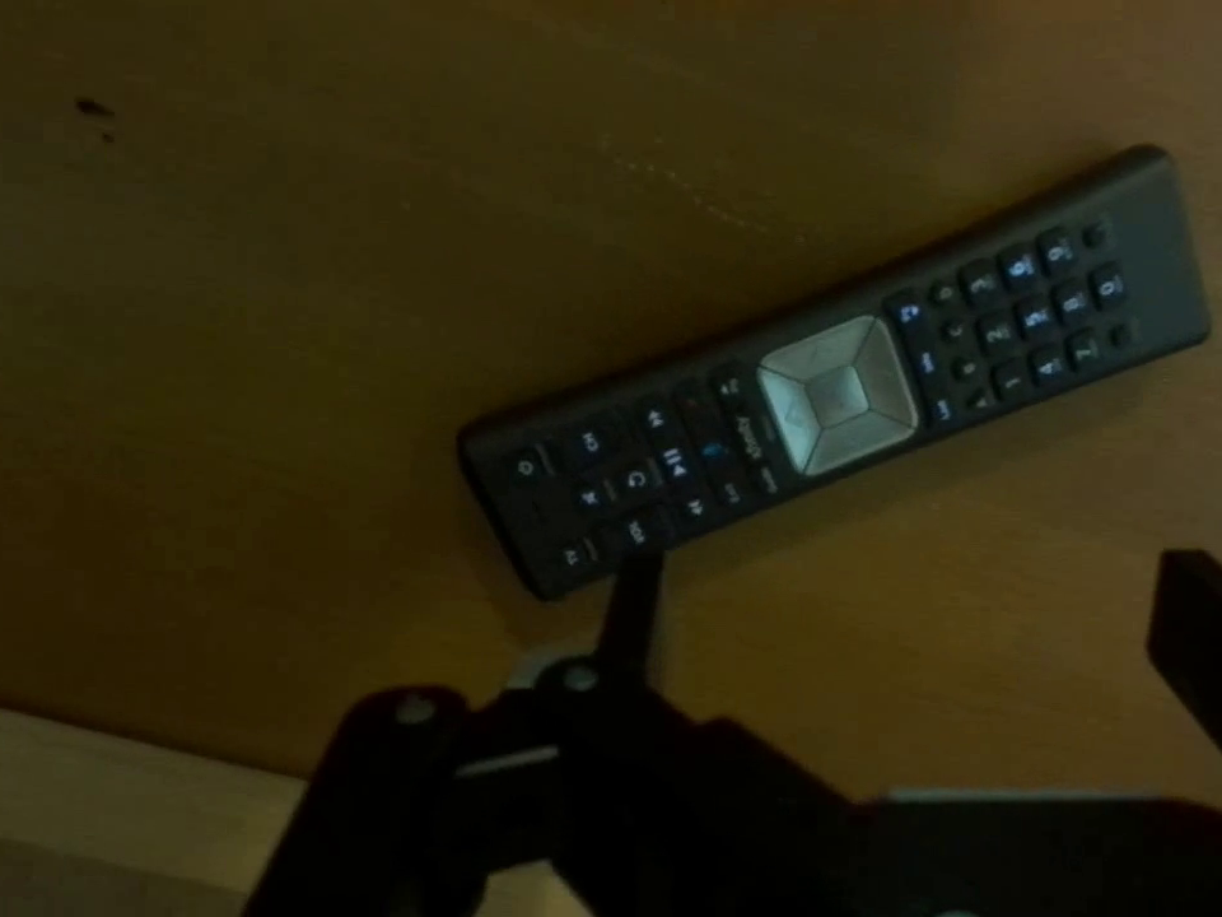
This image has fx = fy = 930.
Can u tell how long the remote is
Roughly is fine.
Answer:
Around 19 cm.
How far from the camera would you say the remote is? Roughly is fine.
Answer:
Around 22 cm.
How wide is the remote, so I know how far to open the claw? Roughly is fine.
Answer:
Around 4 cm.
